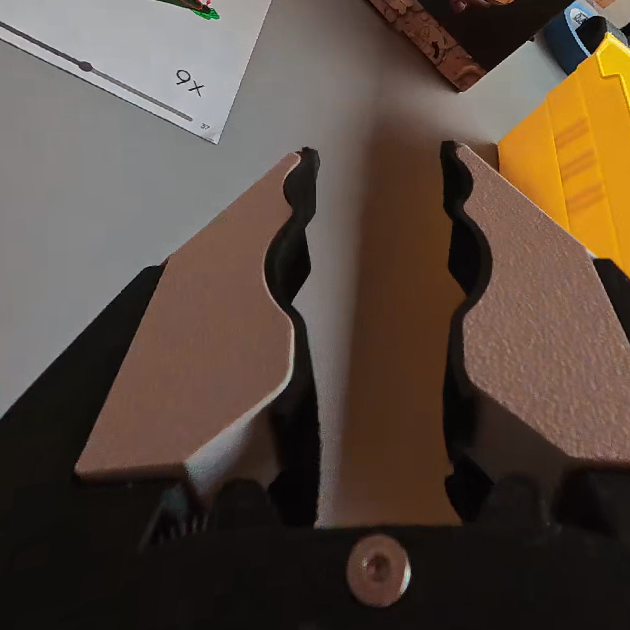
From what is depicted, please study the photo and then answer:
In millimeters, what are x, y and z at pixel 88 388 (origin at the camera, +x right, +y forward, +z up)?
(-30, 81, -9)

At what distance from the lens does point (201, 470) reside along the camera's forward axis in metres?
0.07

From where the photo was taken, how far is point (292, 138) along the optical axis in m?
0.26

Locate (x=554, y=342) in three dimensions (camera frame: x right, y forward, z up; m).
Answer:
(0.035, 0.077, -0.004)

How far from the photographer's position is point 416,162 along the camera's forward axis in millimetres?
301

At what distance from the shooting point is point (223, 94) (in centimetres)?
24.3

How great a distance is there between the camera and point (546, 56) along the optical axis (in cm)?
43.8

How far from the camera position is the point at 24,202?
0.19m

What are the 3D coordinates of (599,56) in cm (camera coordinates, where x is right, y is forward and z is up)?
(16.4, 26.6, 14.8)

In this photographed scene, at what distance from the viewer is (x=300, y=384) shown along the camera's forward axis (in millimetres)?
80

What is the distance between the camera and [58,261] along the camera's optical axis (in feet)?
0.63

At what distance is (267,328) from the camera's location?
8.5cm
